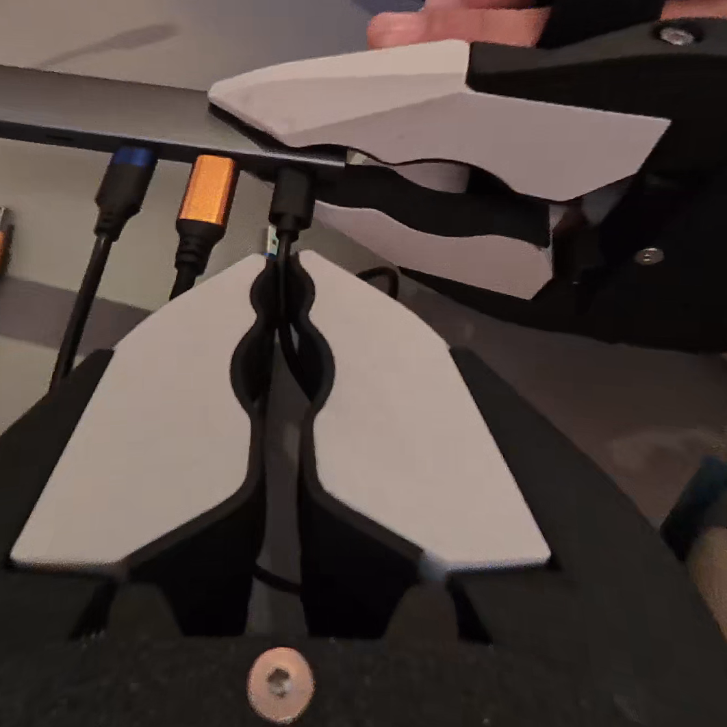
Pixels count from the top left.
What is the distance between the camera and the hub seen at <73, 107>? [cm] 12.8 centimeters.
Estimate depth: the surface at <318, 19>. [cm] 27.5 centimeters.
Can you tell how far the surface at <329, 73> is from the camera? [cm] 12.0 centimeters.
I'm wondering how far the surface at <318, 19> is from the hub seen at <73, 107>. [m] 0.196 meters.
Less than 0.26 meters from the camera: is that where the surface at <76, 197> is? Yep.
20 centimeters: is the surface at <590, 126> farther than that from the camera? Nope.
